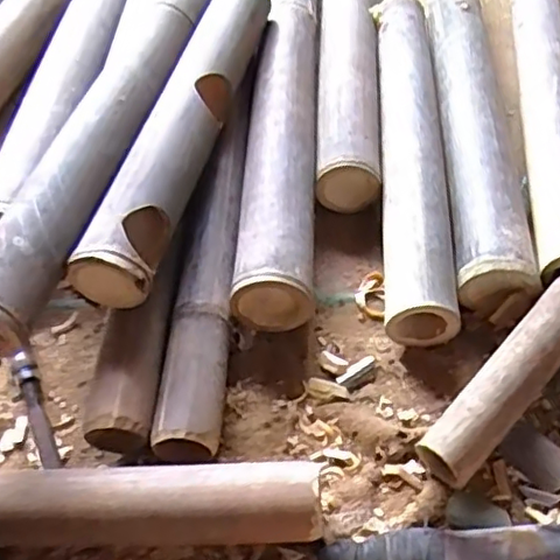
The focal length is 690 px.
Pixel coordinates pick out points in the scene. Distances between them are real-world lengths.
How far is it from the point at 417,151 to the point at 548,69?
226 mm

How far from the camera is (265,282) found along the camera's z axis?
25.78 inches

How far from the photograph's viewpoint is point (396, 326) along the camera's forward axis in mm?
666

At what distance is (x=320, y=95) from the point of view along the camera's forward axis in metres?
0.845

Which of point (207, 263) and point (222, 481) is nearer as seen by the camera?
point (222, 481)

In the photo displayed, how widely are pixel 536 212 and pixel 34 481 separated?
1.787 ft

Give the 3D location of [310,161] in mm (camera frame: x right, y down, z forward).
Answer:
(35, -132, 767)

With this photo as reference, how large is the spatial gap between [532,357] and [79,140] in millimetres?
483

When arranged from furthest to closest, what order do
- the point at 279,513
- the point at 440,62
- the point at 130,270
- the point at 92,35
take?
1. the point at 92,35
2. the point at 440,62
3. the point at 130,270
4. the point at 279,513

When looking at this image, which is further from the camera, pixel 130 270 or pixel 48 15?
pixel 48 15

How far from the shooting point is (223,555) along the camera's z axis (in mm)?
582

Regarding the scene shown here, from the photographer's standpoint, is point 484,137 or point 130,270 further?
point 484,137

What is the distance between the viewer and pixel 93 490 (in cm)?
56.3

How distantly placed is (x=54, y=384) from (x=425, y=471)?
0.368 m

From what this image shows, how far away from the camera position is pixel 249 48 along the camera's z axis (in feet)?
2.792

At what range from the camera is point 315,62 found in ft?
2.904

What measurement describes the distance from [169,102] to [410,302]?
34.4cm

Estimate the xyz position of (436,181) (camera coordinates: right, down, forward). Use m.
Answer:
(0.170, -0.107, 0.738)

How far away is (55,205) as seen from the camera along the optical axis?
0.642 m

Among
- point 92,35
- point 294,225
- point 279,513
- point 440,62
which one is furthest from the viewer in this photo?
point 92,35

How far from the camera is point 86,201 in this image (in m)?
0.666

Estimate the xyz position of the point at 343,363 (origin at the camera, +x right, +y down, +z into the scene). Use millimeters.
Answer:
(63, 83, 682)

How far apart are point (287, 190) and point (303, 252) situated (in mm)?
86
